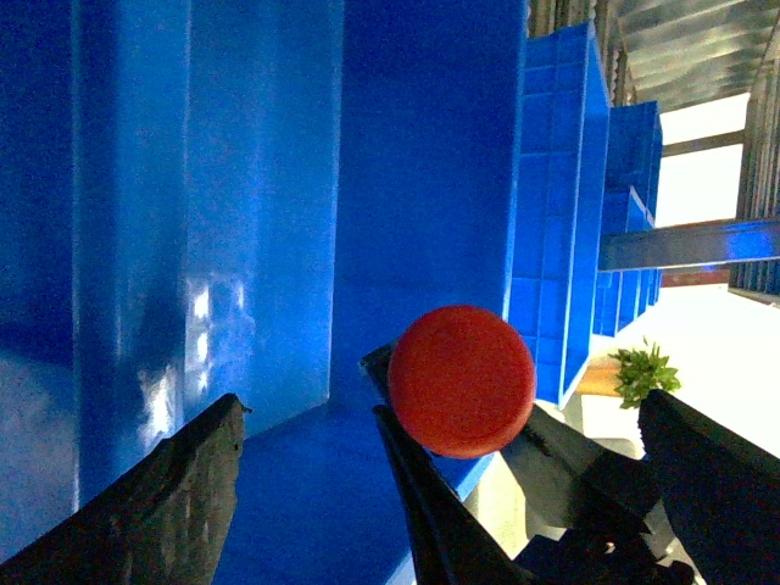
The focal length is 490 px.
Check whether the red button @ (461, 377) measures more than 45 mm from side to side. nope
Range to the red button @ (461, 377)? 113 mm
